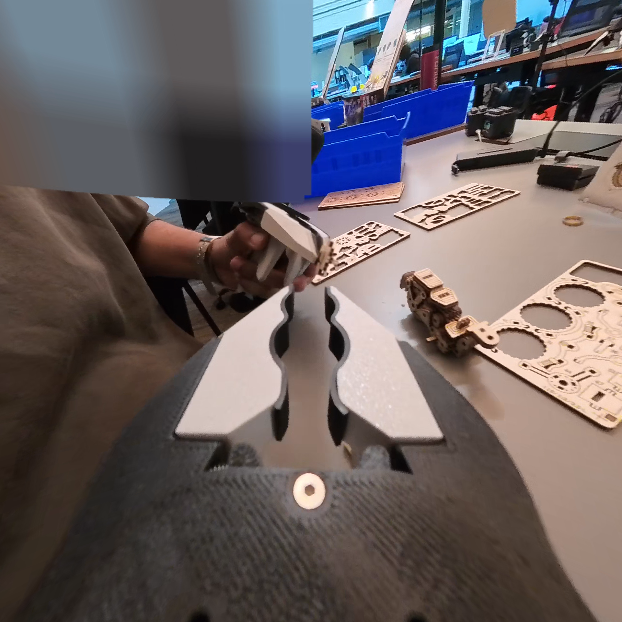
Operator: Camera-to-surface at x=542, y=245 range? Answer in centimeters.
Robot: 29.6
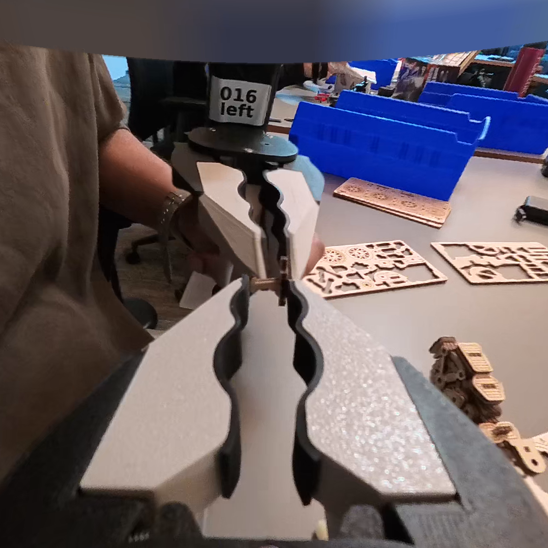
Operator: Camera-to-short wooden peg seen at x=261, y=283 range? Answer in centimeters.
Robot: 15.7
